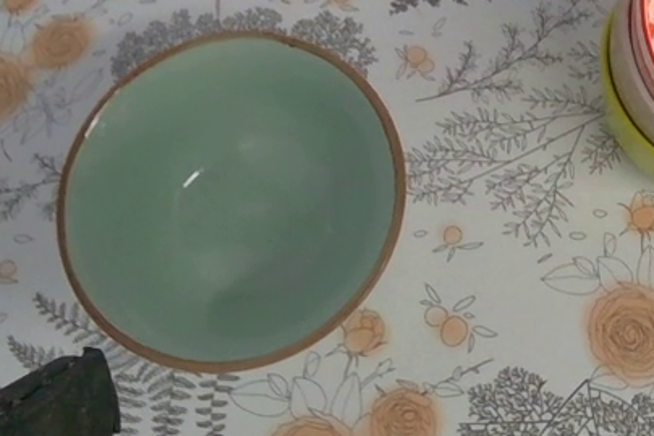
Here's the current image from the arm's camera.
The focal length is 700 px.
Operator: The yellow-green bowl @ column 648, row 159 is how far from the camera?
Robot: About 11.7 inches.
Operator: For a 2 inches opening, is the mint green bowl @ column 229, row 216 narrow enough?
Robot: No.
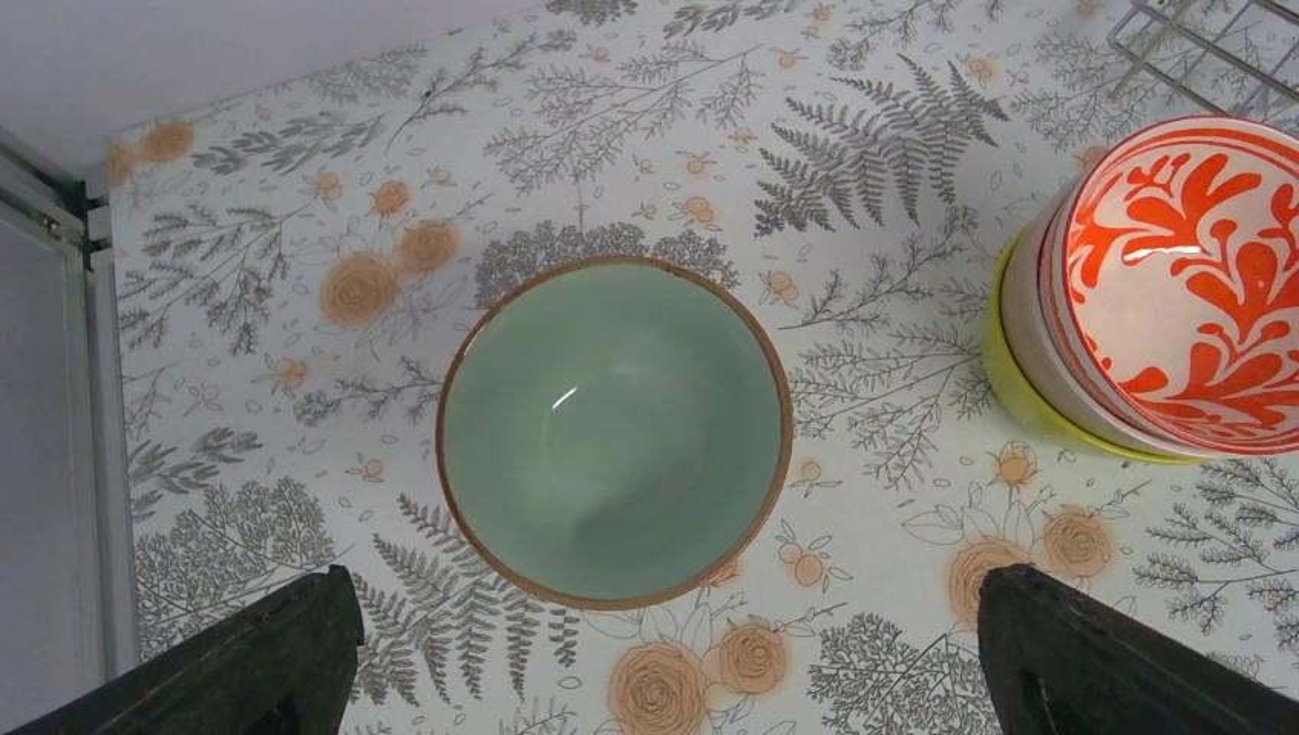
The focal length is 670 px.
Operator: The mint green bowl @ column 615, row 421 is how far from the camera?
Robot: About 10.4 inches.
